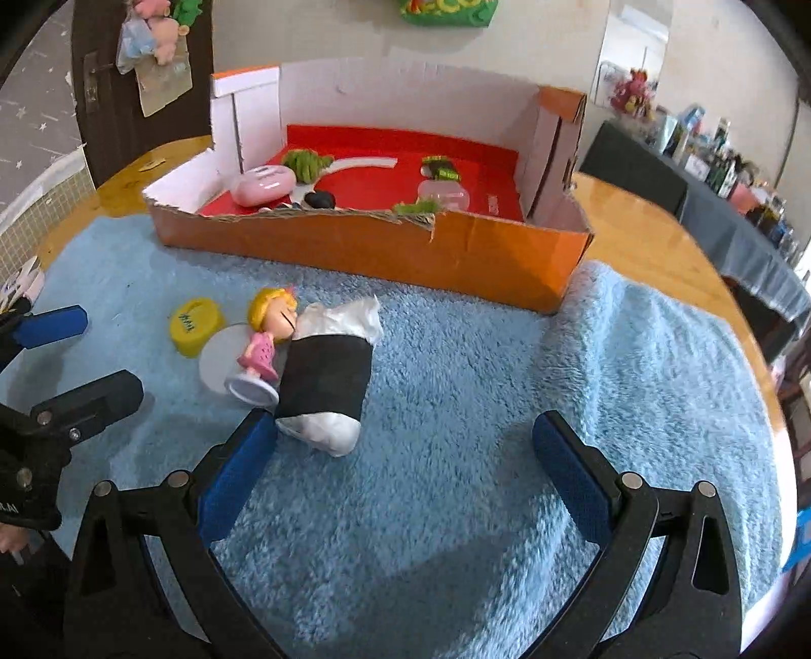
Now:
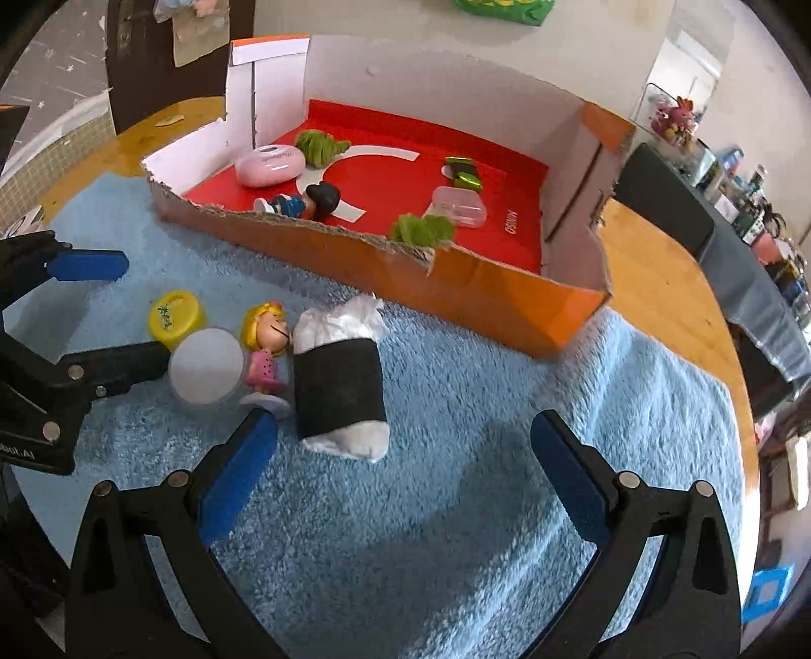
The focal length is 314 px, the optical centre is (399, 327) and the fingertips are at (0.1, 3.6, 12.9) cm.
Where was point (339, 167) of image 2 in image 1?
[326, 181]
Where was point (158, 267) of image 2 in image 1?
[170, 285]
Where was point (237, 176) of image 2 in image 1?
[233, 198]
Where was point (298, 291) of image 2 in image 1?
[312, 286]
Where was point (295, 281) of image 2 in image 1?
[307, 278]
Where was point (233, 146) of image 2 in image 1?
[223, 175]
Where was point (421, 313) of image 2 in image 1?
[428, 288]
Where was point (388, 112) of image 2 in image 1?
[363, 127]
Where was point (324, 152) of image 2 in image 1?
[311, 167]
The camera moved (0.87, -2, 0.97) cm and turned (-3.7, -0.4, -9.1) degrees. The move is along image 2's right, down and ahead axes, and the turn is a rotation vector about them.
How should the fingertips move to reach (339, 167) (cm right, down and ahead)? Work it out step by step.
Same point in image 1: (326, 181)
Lens distortion: significant, but it mostly cancels in the depth
Corrected for the turn = (326, 181) rotated by (3.7, 0.4, 9.1) degrees = (352, 146)
Disparity in y = 146 - 167 = -21 px
Pixels from centre = 146 - 327 = -181 px
Depth = (focal length × move down - pixels from centre × move ahead) / disparity = (314 × (-2) - (-181) × 0.97) / (-21) = (-628 - (-175.57)) / (-21) = -452.43 / (-21) = 21.5 cm
Right of the camera ≈ -4.6 cm
Down from the camera ≈ -12.2 cm
From the fingertips = (right, down, depth) - fingertips = (-4.6, -12.2, 21.5) - (0.1, 3.6, 12.9) = (-4.7, -15.8, 8.6) cm
Between the fingers? no
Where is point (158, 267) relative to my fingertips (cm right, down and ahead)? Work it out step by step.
Same point in image 1: (170, 285)
Lens distortion: significant, but it mostly cancels in the depth
Corrected for the turn = (170, 285) rotated by (3.7, 0.4, 9.1) degrees = (181, 228)
Disparity in y = 228 - 267 = -39 px
Pixels from centre = 228 - 327 = -99 px
Depth = (focal length × move down - pixels from centre × move ahead) / disparity = (314 × (-2) - (-99) × 0.97) / (-39) = (-628 - (-96.03)) / (-39) = -531.97 / (-39) = 13.6 cm
Right of the camera ≈ -13.5 cm
Down from the camera ≈ -3.4 cm
From the fingertips = (right, down, depth) - fingertips = (-13.5, -3.4, 13.6) - (0.1, 3.6, 12.9) = (-13.6, -7.0, 0.7) cm
Between the fingers? no
